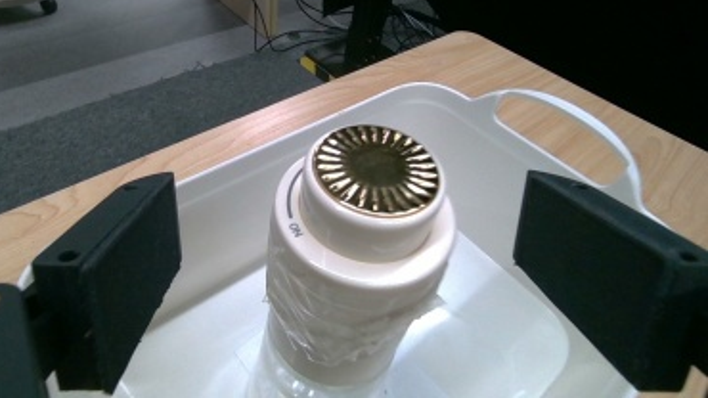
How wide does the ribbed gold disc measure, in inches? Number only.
1.1
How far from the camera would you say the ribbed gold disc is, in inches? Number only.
3.5
